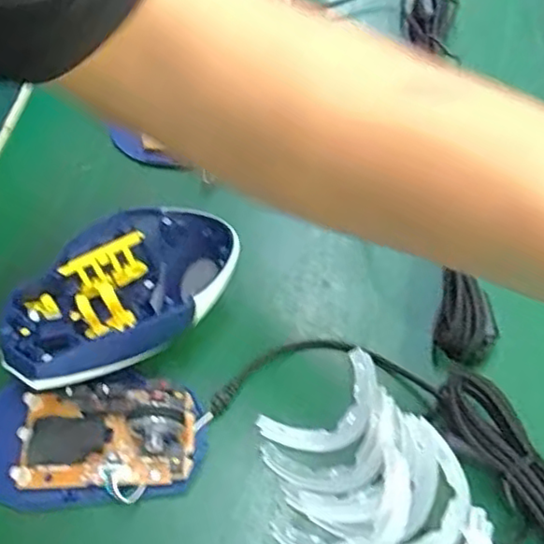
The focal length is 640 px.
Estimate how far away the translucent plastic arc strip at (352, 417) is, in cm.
30.5
